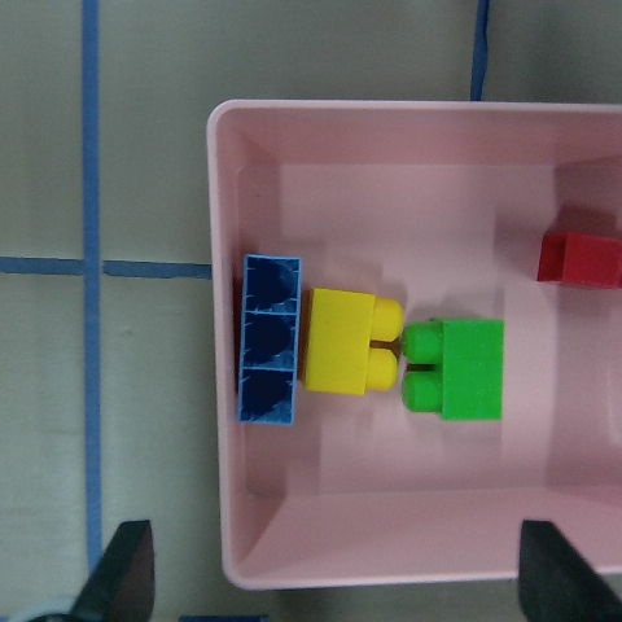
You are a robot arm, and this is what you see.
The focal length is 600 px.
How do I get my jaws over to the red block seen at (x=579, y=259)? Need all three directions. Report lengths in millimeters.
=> Right: 173 millimeters, then up: 66 millimeters, then forward: 244 millimeters.
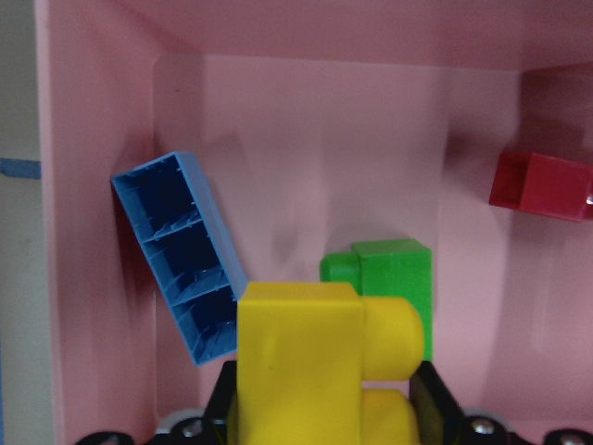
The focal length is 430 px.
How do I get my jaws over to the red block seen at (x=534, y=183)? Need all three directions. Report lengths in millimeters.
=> Right: 110 millimeters, then up: 71 millimeters, then forward: 73 millimeters.
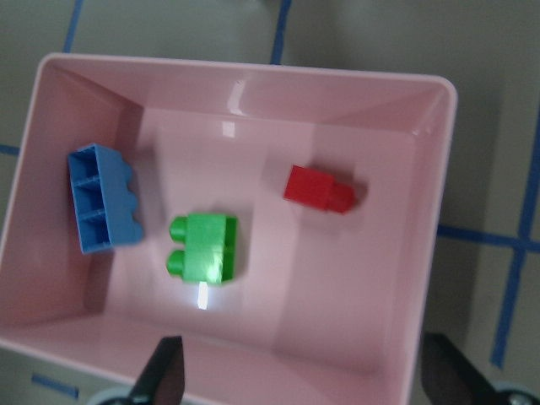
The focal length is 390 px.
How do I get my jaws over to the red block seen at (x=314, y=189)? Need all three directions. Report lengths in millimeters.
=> Right: 23 millimeters, then up: 50 millimeters, then forward: 177 millimeters.
